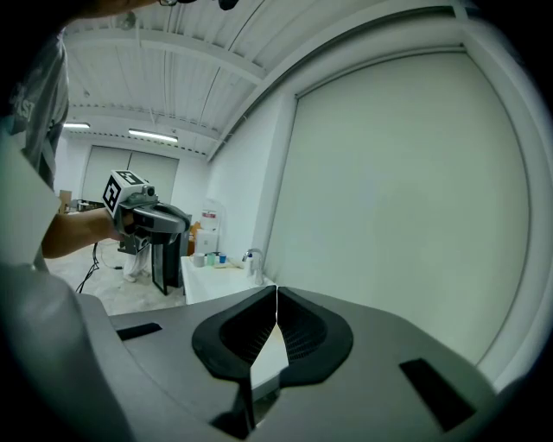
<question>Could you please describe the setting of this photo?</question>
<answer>It is an indoor room with white walls, a white ceiling with beams, and long ceiling lights.</answer>
<question>I'm wondering how far the spot at column 203, row 279 is from the bottles at column 211, row 258.</question>
<answer>Approximately 22.1 centimeters.</answer>
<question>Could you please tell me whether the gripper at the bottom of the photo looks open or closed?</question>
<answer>The gripper looks closed, as the tips of its fingers appear to be together.</answer>
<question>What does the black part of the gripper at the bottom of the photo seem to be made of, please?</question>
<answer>It seems to be made of a flexible plastic or rubber.</answer>
